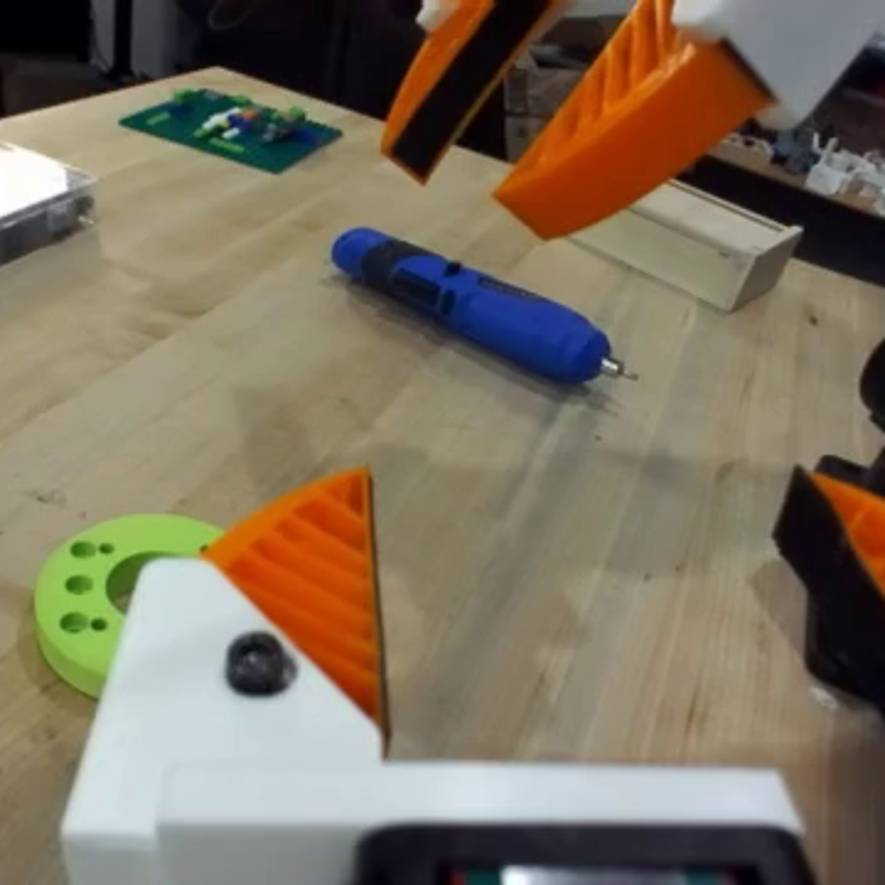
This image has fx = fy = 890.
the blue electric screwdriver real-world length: 0.214 m
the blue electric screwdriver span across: 0.043 m
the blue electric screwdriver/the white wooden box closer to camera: The blue electric screwdriver
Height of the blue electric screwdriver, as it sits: 0.036 m
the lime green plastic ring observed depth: 0.338 m
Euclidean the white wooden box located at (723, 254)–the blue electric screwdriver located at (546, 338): 0.242 m
